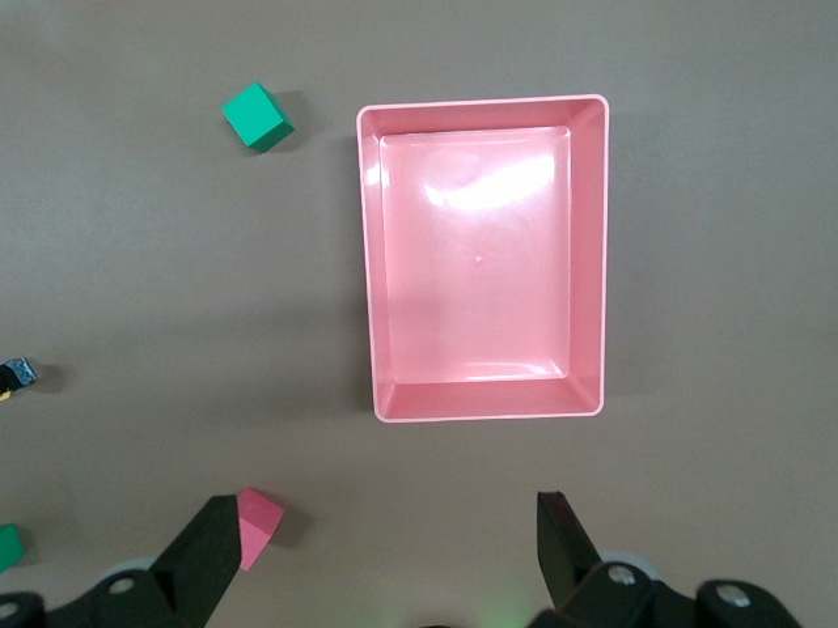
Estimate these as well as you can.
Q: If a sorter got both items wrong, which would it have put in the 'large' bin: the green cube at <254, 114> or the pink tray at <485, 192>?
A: the green cube
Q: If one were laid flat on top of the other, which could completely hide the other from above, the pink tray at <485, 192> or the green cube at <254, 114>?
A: the pink tray
